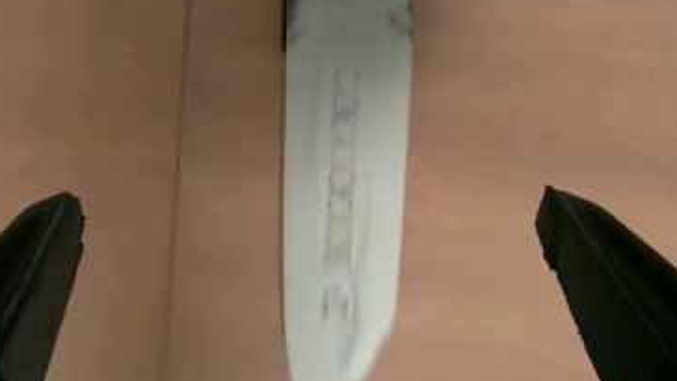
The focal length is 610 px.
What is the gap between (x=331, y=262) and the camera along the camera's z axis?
0.214 m

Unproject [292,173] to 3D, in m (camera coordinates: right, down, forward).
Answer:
(-0.016, -0.006, 0.212)

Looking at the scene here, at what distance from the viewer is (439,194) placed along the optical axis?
228mm

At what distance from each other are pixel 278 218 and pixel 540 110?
103 mm

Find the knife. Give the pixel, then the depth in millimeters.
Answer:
(343, 168), 213 millimeters

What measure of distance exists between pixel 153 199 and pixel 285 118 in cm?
5.6

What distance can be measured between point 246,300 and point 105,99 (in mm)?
88

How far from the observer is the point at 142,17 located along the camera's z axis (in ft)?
0.699

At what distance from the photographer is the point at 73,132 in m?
0.211

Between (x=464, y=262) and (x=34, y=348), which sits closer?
(x=34, y=348)

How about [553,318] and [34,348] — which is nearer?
[34,348]

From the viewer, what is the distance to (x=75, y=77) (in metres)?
0.211

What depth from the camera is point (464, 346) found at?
0.231m

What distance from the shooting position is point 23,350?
0.084 meters

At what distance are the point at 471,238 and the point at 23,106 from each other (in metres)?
0.168

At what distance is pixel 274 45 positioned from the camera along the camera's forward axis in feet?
0.719

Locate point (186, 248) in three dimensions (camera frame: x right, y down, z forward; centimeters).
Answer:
(-5.5, 2.1, 21.7)
